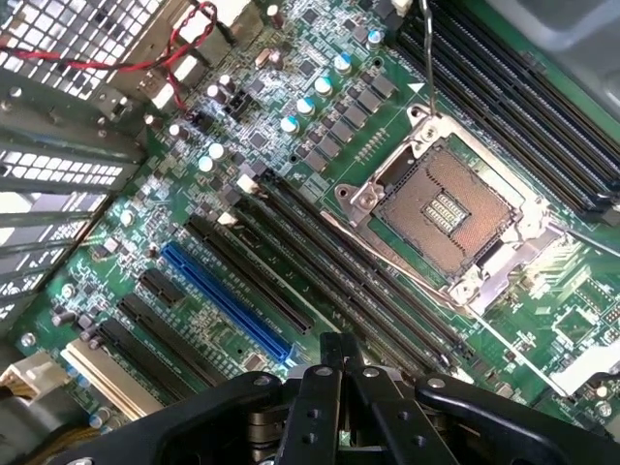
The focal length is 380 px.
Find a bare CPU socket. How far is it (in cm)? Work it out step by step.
Location: (450, 208)
Edge pixels: (404, 174), (485, 251)
Size in pixels = sqrt((485 - 404)^2 + (251 - 174)^2) = 112 px
Actual size ≈ 5.8 cm
Depth = focal length * actual size / size in pixels = 380 * 5.8 / 112 = 19.7 cm
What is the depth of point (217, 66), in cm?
20.6
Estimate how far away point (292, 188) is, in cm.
20.4
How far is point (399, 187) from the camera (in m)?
0.199
